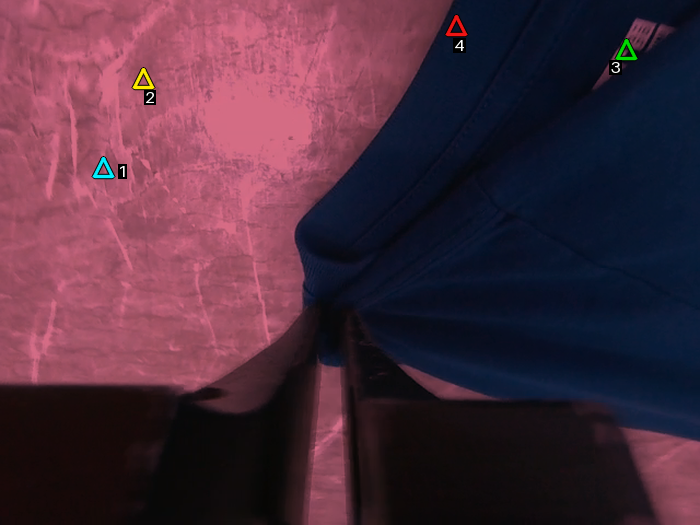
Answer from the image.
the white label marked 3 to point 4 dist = 4.0 cm
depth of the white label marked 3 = 9.9 cm
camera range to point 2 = 11.5 cm
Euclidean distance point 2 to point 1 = 3.3 cm
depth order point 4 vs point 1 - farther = point 1
